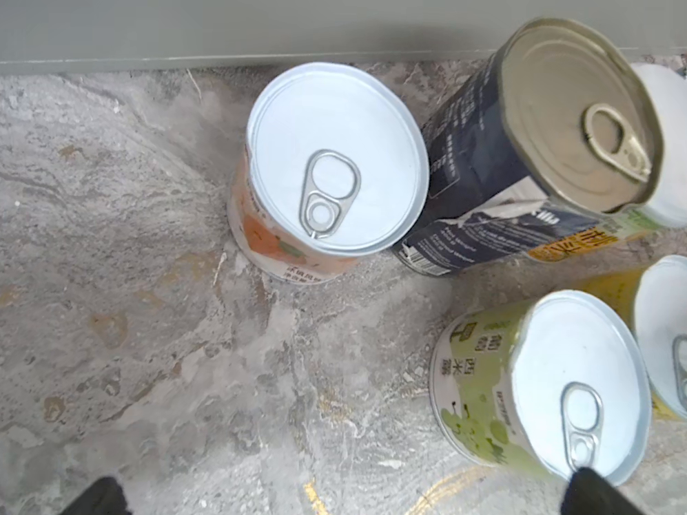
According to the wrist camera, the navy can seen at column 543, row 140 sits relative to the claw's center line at 43 millimetres up.
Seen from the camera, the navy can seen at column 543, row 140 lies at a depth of 159 millimetres.
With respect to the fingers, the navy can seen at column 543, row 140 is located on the right.
